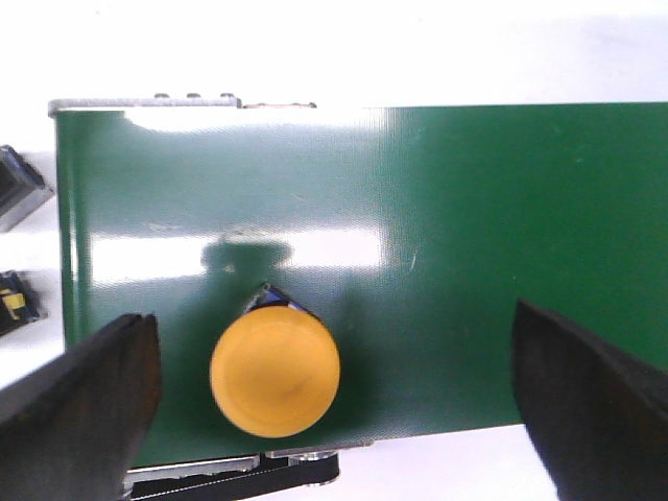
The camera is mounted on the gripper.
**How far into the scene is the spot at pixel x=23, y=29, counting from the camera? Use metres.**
0.274 metres

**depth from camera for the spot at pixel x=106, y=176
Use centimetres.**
21.6 centimetres

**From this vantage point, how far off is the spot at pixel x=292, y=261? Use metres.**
0.226 metres

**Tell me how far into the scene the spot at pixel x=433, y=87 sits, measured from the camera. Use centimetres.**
30.3 centimetres

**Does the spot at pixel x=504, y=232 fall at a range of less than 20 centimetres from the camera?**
no

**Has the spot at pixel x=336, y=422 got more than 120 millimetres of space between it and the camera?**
yes

